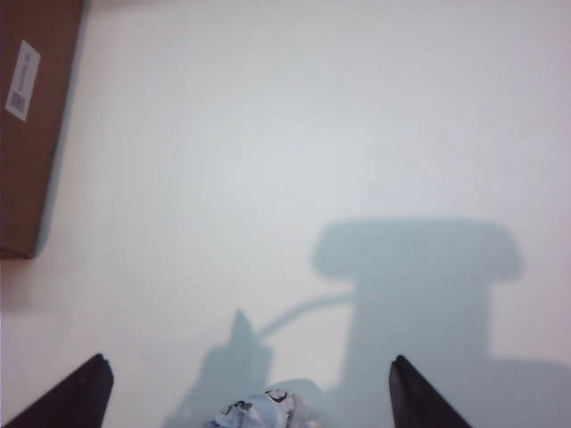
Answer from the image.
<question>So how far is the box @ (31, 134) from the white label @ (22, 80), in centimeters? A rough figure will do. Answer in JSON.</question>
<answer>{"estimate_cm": 3}</answer>
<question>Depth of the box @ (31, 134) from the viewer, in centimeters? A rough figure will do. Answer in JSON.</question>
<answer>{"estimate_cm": 22}</answer>
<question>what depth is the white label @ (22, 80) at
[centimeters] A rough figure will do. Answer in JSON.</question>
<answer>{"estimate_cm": 21}</answer>
